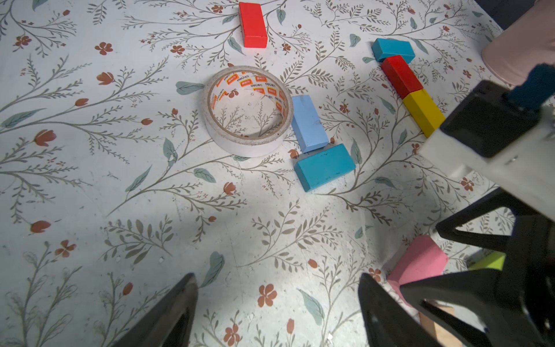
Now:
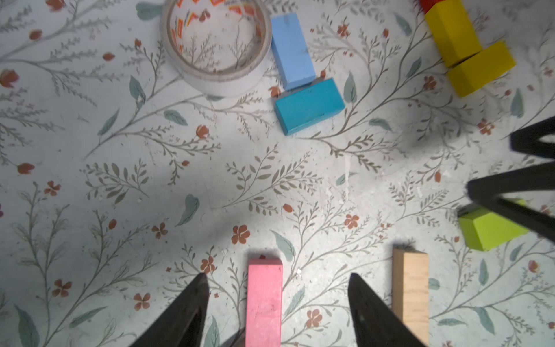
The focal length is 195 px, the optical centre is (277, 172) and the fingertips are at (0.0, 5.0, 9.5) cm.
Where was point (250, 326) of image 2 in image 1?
out of view
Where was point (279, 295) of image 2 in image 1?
out of view
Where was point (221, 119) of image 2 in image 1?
[247, 177]
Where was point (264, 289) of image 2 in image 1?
out of view
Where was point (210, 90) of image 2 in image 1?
[237, 151]
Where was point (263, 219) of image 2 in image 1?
[290, 277]
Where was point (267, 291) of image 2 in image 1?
out of view
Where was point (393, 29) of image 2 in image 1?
[381, 108]
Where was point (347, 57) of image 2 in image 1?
[349, 128]
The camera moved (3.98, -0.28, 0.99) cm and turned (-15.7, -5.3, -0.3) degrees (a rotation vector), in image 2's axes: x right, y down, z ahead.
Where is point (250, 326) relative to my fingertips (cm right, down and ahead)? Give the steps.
In image 1: out of view, so can't triangulate
Depth by eye ~ 15.5 cm
Right of the camera ~ -2.1 cm
Down from the camera ~ 11.4 cm
Offset = (right, down, depth) - fingertips = (-2.1, 11.4, 15.5) - (0.0, 5.0, 9.5) = (-2.1, 6.4, 6.0) cm
Is that point where the fingertips would close? no
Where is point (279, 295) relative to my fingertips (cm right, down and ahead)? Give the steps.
In image 1: out of view, so can't triangulate
Depth by eye ~ 15.9 cm
Right of the camera ~ 0.2 cm
Down from the camera ~ 9.3 cm
Offset = (right, down, depth) - fingertips = (0.2, 9.3, 15.9) - (0.0, 5.0, 9.5) = (0.2, 4.3, 6.4) cm
Is that point where the fingertips would close? no
